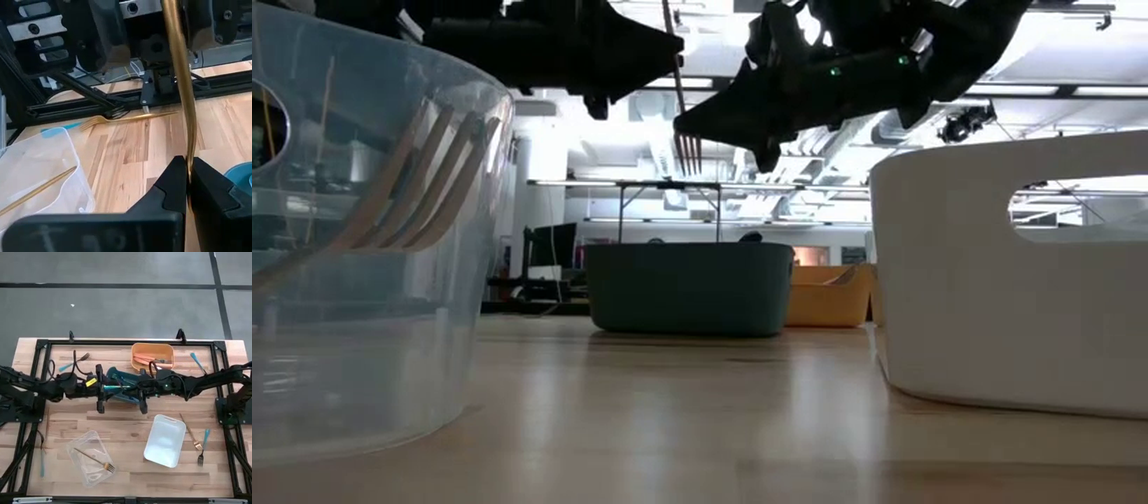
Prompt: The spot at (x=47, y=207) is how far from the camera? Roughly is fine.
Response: The distance between the lens and the spot at (x=47, y=207) is 291mm.

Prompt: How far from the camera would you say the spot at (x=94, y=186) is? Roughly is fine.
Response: Relative to the camera, the spot at (x=94, y=186) sits at a depth of 371mm.

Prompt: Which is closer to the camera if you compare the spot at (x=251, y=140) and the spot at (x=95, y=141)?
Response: Looking at the spot at (x=251, y=140) and the spot at (x=95, y=141), the camera sits closer to the spot at (x=251, y=140).

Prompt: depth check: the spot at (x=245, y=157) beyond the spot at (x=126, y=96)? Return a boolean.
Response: False

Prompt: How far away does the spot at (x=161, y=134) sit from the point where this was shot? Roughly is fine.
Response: The range from the camera to the spot at (x=161, y=134) is 432mm.

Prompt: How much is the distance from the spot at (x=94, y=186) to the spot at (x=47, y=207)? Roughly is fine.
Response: Straight-line distance, the spot at (x=94, y=186) to the spot at (x=47, y=207): 91mm.

